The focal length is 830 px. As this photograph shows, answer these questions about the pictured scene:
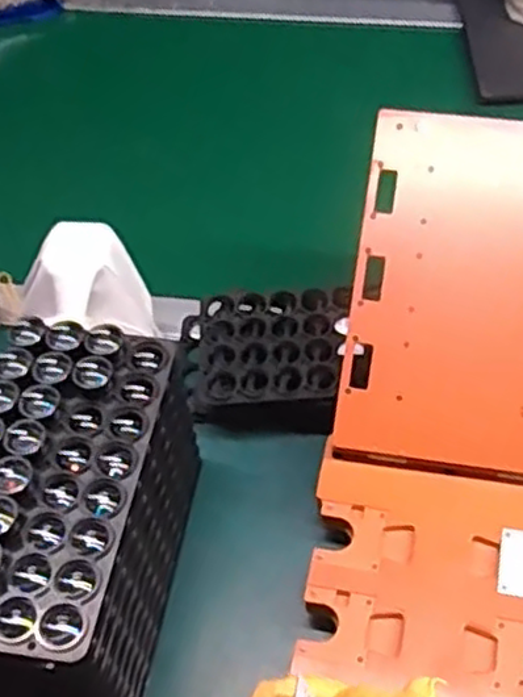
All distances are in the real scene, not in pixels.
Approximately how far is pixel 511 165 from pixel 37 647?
0.420m

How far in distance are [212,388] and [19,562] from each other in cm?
21.7

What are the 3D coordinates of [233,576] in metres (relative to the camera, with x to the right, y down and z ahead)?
(-0.019, 0.159, 0.559)

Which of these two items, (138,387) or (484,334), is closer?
(138,387)

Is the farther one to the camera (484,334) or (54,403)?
(484,334)

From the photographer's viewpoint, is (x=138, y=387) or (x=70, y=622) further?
(x=138, y=387)

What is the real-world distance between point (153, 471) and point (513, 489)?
232mm

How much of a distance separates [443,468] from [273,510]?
0.124 meters

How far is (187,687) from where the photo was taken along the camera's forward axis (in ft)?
1.711

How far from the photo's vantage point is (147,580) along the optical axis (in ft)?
1.618

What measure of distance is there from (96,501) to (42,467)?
0.035 m

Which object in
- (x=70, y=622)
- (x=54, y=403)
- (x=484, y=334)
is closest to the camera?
(x=70, y=622)

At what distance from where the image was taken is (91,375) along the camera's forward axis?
469 mm

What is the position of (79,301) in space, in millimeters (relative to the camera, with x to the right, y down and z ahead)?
(-121, -28, 564)

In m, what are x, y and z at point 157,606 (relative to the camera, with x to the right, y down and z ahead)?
(-0.066, 0.165, 0.513)

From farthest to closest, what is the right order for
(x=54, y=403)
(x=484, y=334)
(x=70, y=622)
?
(x=484, y=334), (x=54, y=403), (x=70, y=622)

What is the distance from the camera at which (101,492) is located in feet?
1.453

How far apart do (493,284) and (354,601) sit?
224 millimetres

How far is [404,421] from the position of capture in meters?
0.543

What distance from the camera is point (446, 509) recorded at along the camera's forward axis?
52.7 centimetres

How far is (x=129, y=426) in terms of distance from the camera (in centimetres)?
46.5

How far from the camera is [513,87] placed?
0.838 m

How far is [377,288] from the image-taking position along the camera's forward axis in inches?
22.12
